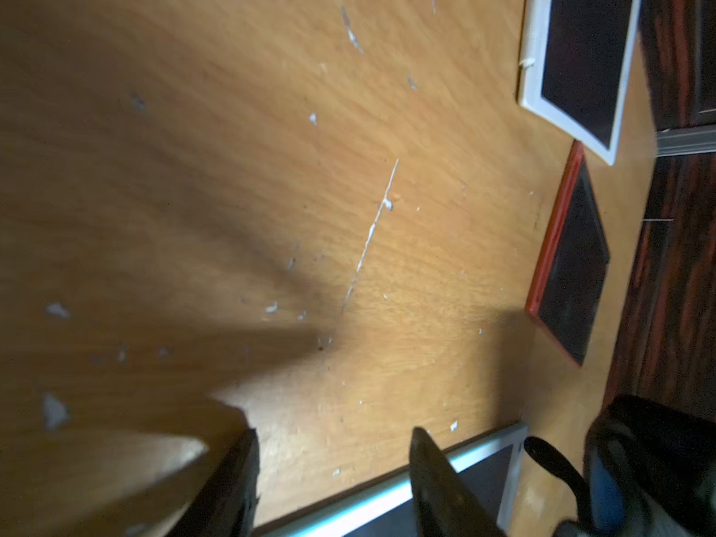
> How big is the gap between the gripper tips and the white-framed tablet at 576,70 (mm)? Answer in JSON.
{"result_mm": 299}
